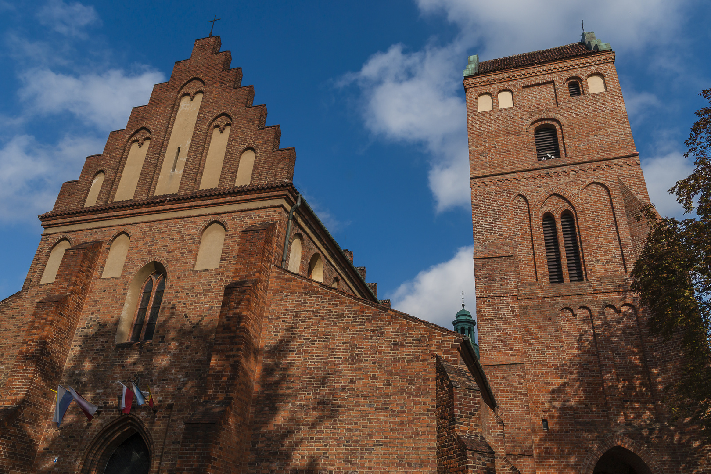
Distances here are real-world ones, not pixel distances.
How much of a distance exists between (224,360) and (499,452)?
8.61 meters

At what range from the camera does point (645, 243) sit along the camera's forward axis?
16.6 meters

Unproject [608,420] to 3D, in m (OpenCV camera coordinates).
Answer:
(7.87, 5.69, 15.62)

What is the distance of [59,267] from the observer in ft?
43.1

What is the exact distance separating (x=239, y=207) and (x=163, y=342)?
3.74 meters

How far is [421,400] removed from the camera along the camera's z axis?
31.4ft

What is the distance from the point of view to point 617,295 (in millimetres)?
17500

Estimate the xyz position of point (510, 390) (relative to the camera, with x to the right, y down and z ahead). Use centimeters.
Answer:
(512, 508, 1661)

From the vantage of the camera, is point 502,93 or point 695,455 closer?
point 695,455

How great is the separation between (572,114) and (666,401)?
12582 millimetres

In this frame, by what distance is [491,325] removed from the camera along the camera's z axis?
1805cm

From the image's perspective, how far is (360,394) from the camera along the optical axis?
1004 centimetres

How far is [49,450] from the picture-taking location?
11070mm

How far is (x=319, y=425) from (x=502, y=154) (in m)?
15.9

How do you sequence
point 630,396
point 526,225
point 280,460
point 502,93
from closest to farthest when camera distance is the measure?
point 280,460
point 630,396
point 526,225
point 502,93

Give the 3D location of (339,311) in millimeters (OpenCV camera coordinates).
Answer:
(-342, 1631, 11023)

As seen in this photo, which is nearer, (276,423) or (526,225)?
(276,423)

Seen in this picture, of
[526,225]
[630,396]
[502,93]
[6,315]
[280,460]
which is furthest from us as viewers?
[502,93]

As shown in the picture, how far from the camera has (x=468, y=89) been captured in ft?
81.2

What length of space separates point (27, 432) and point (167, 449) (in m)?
3.41

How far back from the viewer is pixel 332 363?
34.6 feet

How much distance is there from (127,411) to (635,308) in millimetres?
15807

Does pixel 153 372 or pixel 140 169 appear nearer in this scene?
pixel 153 372
